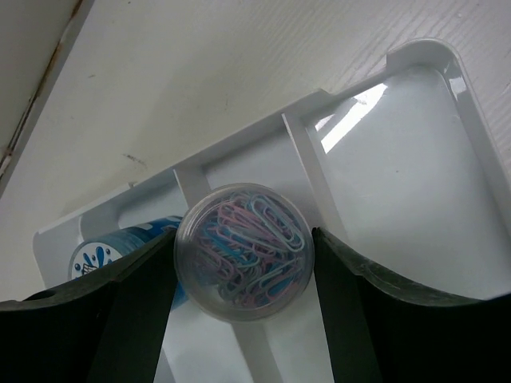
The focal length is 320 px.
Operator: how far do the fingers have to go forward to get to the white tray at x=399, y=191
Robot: 3.3 cm
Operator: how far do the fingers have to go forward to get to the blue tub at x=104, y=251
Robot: 0.9 cm
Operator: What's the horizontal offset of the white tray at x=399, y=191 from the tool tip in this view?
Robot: 8.5 cm to the right
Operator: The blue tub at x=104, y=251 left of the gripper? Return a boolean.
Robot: true
